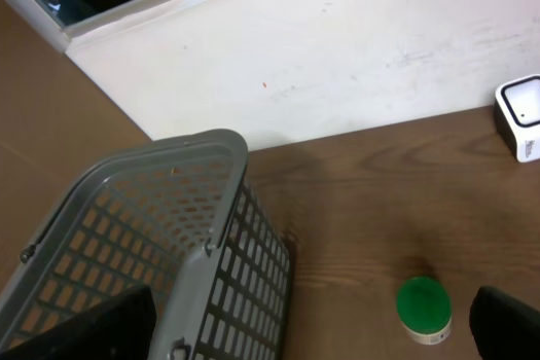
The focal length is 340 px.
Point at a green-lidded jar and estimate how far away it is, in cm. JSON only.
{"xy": [423, 298], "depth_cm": 41.4}
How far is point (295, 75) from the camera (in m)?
0.653
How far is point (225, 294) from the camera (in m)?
0.351
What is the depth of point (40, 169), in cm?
57.5
